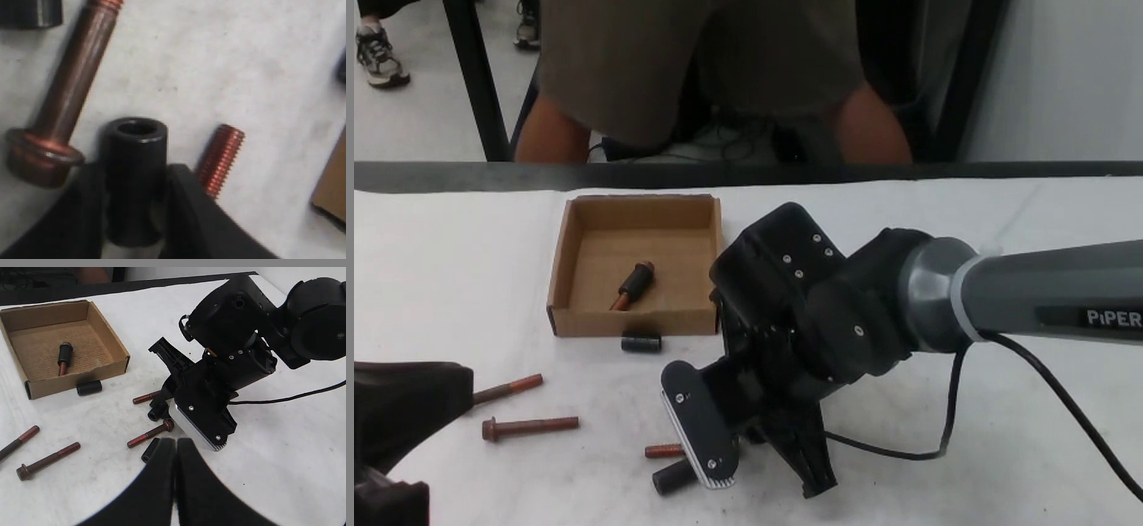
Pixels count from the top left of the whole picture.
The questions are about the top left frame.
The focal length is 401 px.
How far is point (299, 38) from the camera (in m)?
0.14
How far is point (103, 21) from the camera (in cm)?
10.0
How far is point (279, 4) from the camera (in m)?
0.14
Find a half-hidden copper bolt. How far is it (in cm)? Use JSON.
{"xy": [219, 158], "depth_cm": 13.0}
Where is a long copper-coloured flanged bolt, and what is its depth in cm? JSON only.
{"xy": [79, 66], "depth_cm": 10.0}
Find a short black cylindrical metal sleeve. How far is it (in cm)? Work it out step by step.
Position in the image: (134, 144)
Edges: (129, 247), (133, 117)
Size in the image = √((133 − 129)² + (247 − 117)²) = 130 px
Physical size ≈ 3.6 cm
Depth = focal length × physical size ÷ size in the image = 401 × 3.6 ÷ 130 = 11.1 cm
